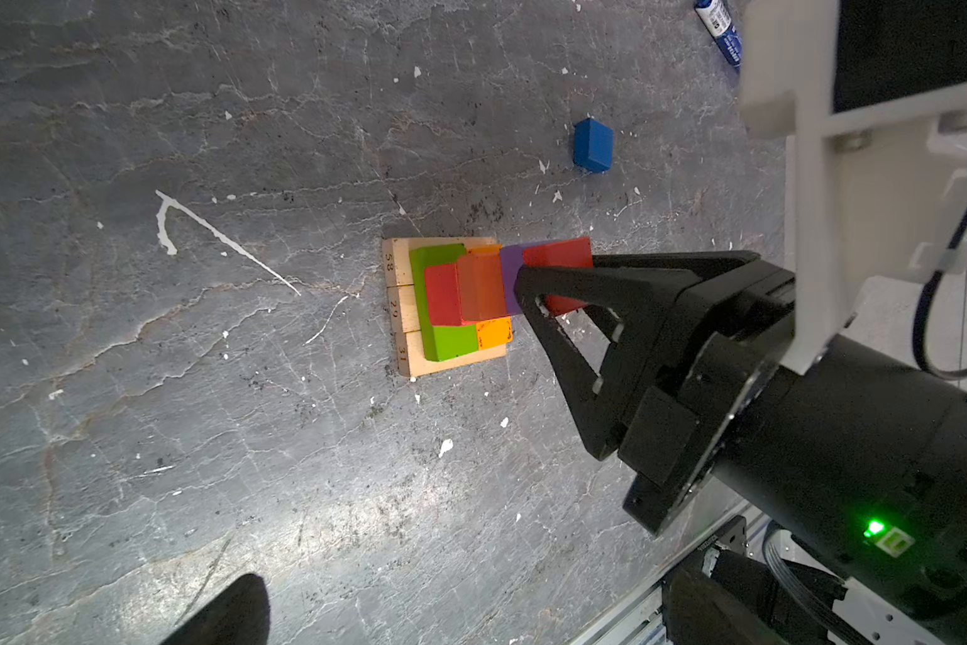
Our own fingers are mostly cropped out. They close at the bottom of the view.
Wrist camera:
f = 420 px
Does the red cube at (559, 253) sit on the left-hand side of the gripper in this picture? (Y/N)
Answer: N
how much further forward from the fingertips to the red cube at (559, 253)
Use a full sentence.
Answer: For the fingertips to be even with the red cube at (559, 253), the arm must advance 12.3 centimeters.
